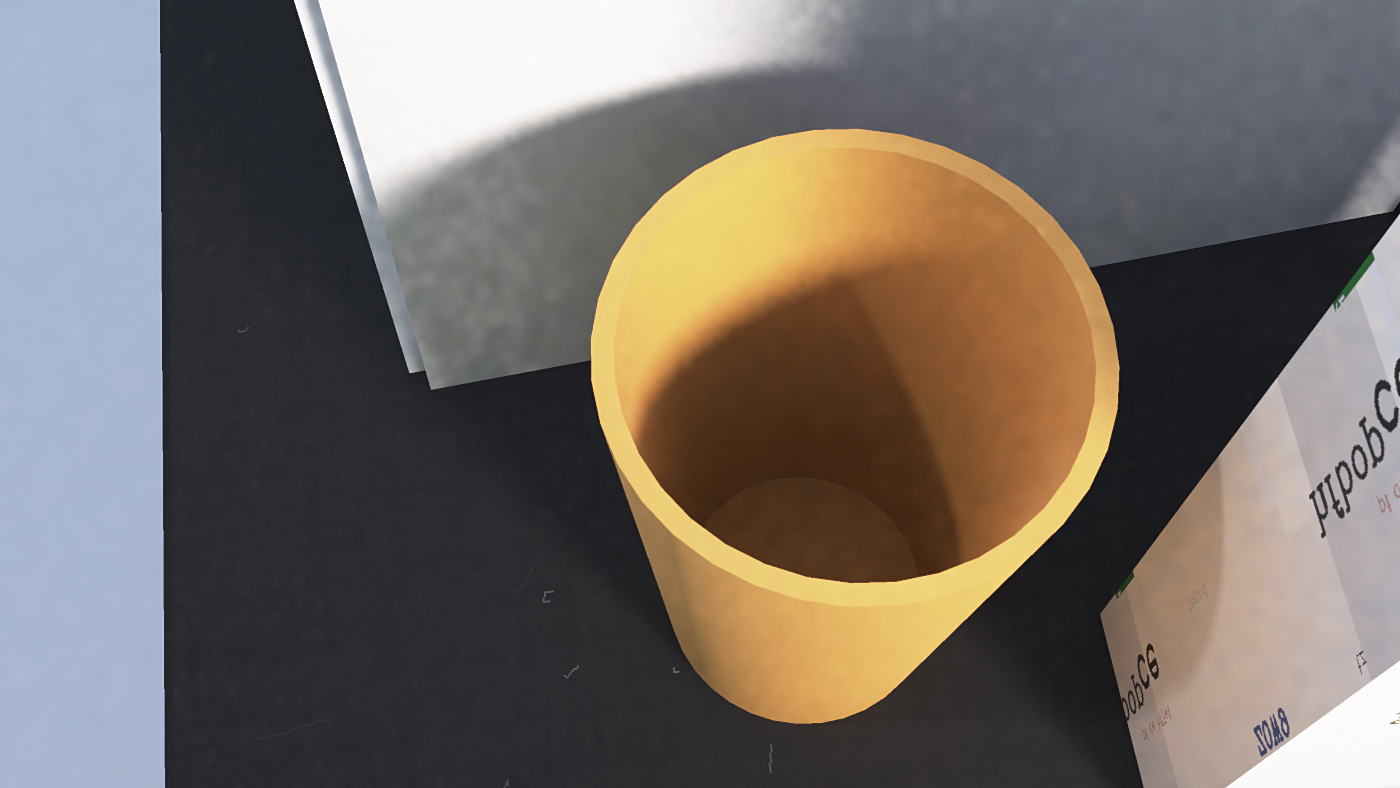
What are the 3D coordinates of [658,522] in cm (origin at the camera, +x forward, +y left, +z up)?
(22.1, 0.5, -1.6)

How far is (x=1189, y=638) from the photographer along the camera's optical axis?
0.27m

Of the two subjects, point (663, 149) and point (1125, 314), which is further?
point (1125, 314)

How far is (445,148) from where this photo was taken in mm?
263

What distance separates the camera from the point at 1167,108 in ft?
0.98

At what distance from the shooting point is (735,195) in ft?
0.80

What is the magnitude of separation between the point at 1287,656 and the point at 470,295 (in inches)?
5.76

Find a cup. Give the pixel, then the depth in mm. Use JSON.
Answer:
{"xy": [845, 406], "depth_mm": 301}

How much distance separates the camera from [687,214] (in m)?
0.24

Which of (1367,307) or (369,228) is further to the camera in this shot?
(369,228)

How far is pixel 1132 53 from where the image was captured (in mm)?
280

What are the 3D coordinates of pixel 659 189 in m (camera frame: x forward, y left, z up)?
(0.287, 0.007, 0.033)

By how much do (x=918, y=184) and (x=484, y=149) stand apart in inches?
2.60

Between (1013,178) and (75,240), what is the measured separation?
0.98m

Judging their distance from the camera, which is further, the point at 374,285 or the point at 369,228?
the point at 374,285

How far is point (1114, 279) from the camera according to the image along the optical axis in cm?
34.8

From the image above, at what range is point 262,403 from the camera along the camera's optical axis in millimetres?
334

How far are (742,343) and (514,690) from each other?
7.9 cm
